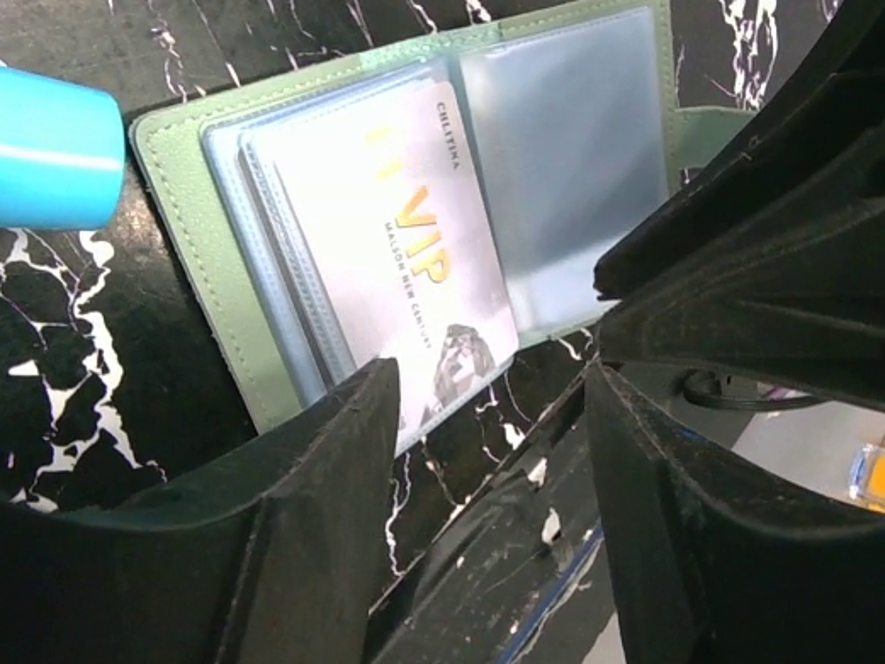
tool tip to the white credit card at column 377, row 174: 58 mm
